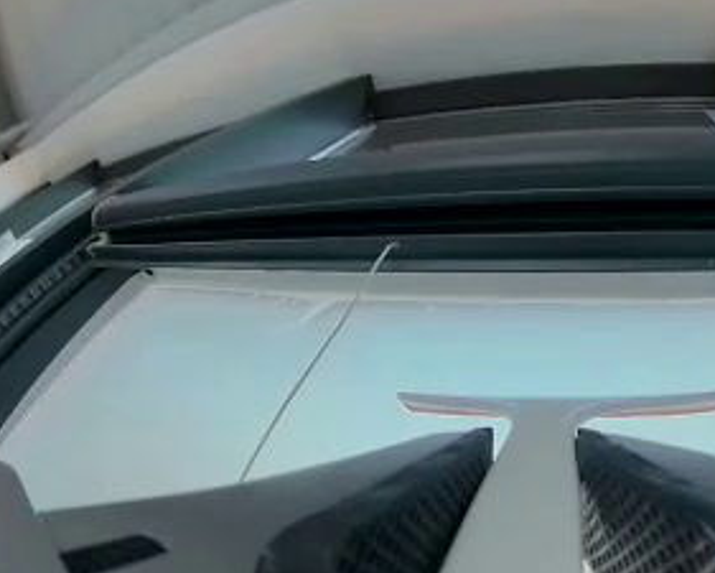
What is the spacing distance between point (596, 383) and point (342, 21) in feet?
3.46

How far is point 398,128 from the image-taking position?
90.6 centimetres

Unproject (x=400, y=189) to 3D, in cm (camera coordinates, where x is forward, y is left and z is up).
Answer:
(22.8, -2.3, 5.7)

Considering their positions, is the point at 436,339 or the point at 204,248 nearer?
the point at 436,339

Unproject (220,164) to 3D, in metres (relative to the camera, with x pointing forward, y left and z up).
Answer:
(0.650, 0.230, 0.189)

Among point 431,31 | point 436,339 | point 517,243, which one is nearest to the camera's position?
point 517,243

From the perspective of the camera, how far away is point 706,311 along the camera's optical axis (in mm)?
172

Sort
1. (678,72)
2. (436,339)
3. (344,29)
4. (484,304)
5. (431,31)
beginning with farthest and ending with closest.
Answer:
(344,29), (431,31), (678,72), (484,304), (436,339)

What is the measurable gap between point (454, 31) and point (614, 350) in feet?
2.88

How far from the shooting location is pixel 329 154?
2.819 feet

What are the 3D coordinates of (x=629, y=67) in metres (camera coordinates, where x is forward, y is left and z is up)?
(0.587, -0.532, 0.472)

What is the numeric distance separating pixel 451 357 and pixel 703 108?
0.80 m

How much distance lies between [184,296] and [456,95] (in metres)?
0.72

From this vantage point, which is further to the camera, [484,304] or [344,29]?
[344,29]

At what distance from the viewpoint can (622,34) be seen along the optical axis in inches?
22.43

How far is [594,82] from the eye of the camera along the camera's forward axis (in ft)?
2.11

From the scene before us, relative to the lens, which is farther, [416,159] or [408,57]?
[408,57]

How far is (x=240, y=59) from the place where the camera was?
1152 mm

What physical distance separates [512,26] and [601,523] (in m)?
0.92

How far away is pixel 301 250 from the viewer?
0.882 ft

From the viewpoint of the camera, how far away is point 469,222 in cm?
20.9

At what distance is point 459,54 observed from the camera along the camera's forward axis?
0.80 meters

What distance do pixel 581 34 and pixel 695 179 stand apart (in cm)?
74.8
